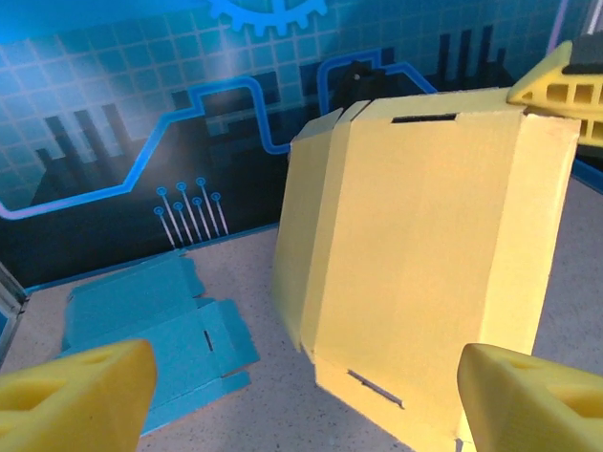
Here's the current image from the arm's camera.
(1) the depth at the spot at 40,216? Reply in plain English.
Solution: Roughly 25.8 inches.
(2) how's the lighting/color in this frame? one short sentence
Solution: The image has a strong blue and yellow color cast.
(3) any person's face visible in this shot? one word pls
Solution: No
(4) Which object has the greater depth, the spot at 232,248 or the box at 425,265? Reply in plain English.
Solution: The spot at 232,248, by depth.
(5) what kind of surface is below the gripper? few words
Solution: a speckled greyish surface
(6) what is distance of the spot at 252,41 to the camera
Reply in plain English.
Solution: Close to 23.0 inches.
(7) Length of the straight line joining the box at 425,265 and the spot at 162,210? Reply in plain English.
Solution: Somewhere around 23.1 inches.
